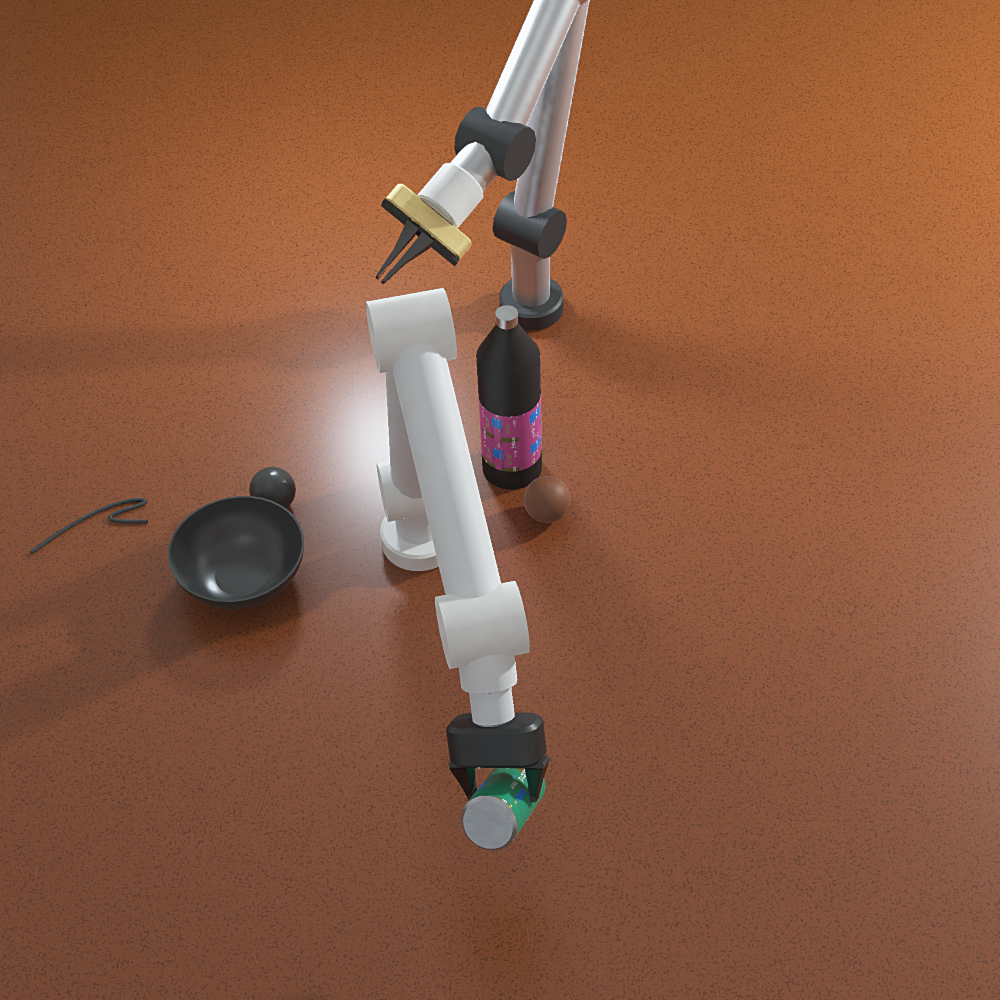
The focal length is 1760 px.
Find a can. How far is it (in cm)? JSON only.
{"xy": [498, 809], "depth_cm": 195.1}
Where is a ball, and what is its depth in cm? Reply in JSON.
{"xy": [547, 499], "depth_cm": 247.3}
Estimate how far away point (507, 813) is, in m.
1.95
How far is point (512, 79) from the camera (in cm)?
241.1
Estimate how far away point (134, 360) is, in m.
2.76
